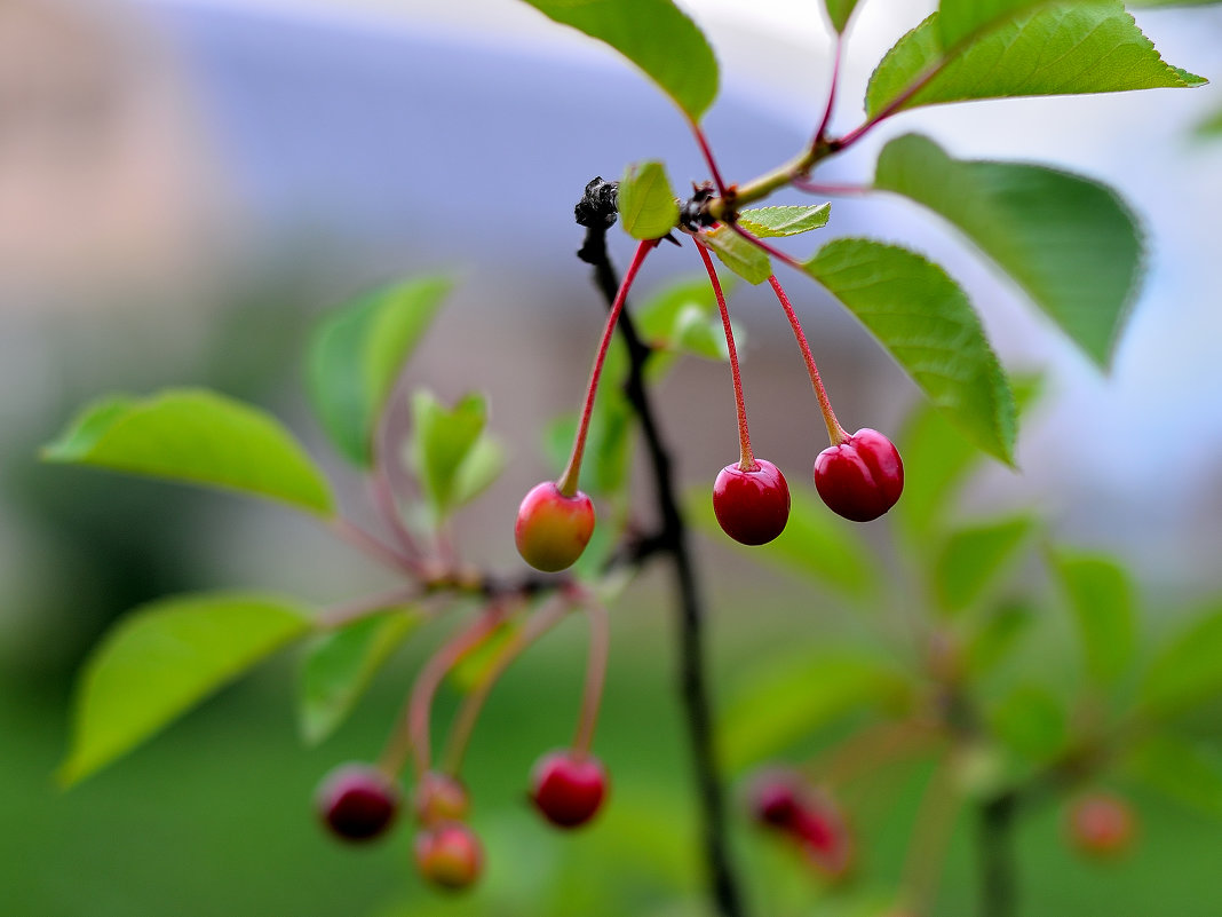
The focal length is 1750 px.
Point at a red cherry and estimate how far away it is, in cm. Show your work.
Pixel: (861, 475)
Edge pixels: (827, 505), (894, 447)
Span in the image = √((894 - 827)² + (505 - 447)²) = 89 px
True span ≈ 1.1 cm
Depth = focal length × true span / span in the image = 1750 × 1.1 / 89 = 21.6 cm
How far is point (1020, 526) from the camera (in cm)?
35.0
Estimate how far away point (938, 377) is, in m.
0.22
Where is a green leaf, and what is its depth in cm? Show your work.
Pixel: (195, 445)
Edge pixels: (70, 424), (322, 474)
Span in the image = √((322 - 70)² + (474 - 424)²) = 257 px
True span ≈ 4.7 cm
Depth = focal length × true span / span in the image = 1750 × 4.7 / 257 = 32.0 cm
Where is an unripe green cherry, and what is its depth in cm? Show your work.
Pixel: (553, 527)
Edge pixels: (541, 570), (558, 487)
Span in the image = √((558 - 541)² + (570 - 487)²) = 85 px
True span ≈ 1.1 cm
Depth = focal length × true span / span in the image = 1750 × 1.1 / 85 = 22.6 cm
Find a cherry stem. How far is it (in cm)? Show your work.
Pixel: (597, 371)
Edge pixels: (563, 496), (647, 238)
Span in the image = √((647 - 563)² + (496 - 238)²) = 271 px
True span ≈ 3.6 cm
Depth = focal length × true span / span in the image = 1750 × 3.6 / 271 = 23.2 cm
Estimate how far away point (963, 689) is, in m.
0.40
